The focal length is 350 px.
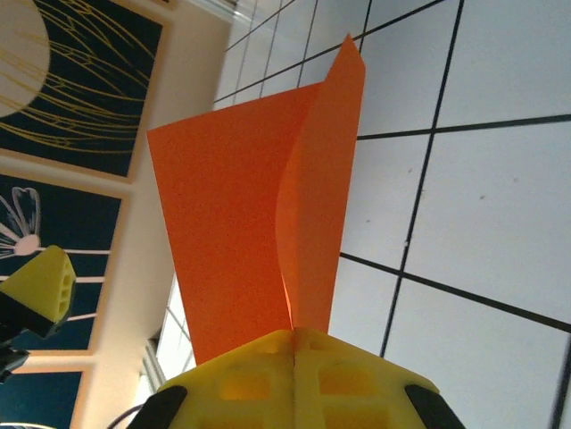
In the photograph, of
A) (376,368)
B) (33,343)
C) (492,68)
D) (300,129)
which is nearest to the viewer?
(376,368)

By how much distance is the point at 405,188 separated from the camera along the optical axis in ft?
0.82

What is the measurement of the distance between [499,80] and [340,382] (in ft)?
0.70

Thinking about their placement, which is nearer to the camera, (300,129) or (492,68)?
(300,129)

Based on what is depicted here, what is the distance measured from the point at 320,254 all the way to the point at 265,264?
0.75 inches

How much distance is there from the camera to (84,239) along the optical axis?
661 millimetres

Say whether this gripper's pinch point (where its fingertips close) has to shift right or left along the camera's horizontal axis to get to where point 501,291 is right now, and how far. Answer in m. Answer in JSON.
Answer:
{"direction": "right", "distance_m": 0.113}

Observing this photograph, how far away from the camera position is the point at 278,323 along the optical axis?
123 millimetres

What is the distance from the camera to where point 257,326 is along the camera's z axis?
12.5 cm

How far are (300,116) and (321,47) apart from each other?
1.034 ft

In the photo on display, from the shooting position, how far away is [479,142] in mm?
210

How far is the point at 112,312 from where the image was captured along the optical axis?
27.61 inches

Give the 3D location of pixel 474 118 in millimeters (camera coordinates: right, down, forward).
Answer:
(117, -62, 216)

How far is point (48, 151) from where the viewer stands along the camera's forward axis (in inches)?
24.34

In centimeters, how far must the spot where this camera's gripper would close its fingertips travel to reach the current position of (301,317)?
2.0

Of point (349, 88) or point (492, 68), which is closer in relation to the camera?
point (349, 88)

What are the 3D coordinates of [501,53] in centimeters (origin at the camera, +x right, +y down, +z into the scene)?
(13.0, -9.9, 20.9)

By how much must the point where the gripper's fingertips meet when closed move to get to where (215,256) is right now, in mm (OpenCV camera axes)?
(-27, -21, 32)

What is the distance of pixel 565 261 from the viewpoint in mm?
164

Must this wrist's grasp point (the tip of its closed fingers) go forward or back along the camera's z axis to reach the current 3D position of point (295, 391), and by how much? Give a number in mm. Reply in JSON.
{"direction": "back", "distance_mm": 31}

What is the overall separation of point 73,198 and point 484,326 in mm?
681

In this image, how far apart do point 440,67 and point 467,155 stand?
0.07 metres

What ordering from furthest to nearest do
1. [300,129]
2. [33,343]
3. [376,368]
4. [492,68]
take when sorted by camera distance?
1. [33,343]
2. [492,68]
3. [300,129]
4. [376,368]

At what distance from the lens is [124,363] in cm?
72.6

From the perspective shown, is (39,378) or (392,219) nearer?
(392,219)

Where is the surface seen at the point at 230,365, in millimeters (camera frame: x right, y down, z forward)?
(-11, 30, 72)

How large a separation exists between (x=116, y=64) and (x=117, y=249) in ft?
1.15
